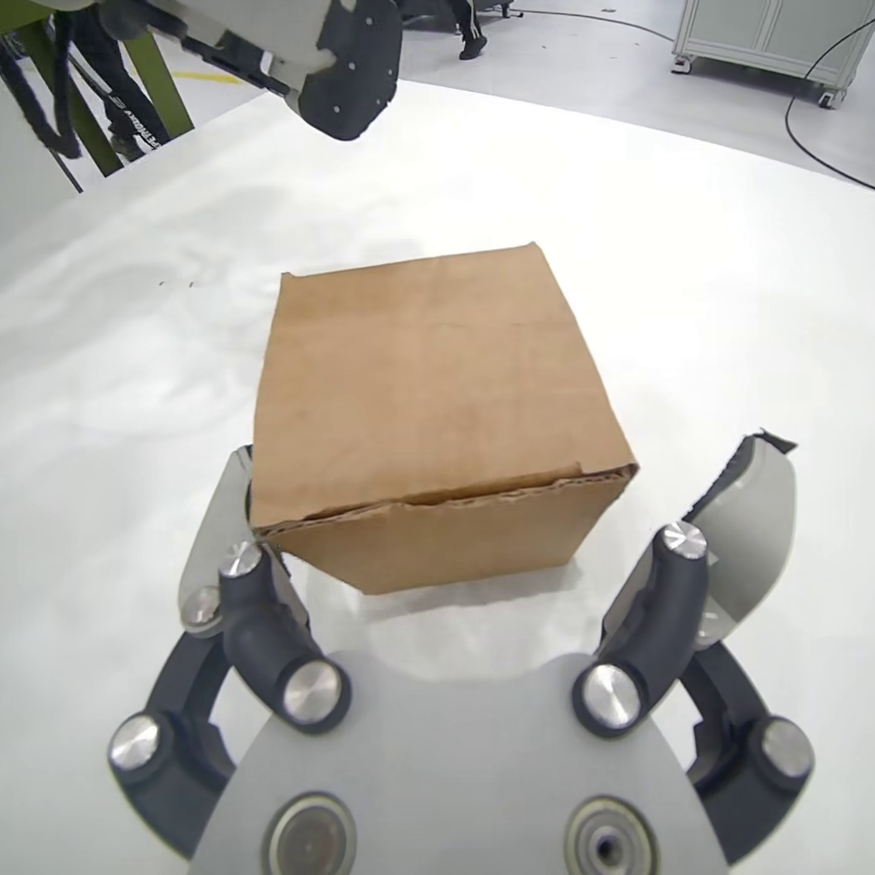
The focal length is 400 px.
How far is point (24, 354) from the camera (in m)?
0.233
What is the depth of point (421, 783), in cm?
5.3
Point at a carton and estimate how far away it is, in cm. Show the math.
Position in the image: (434, 398)
Endpoints: (254, 443), (608, 399)
Size in pixels = sqrt((608 - 254)**2 + (443 - 399)**2) = 357 px
Physical size ~ 8.2 cm
Depth = focal length * physical size / size in pixels = 400 * 8.2 / 357 = 9.2 cm
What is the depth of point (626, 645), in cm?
6.6
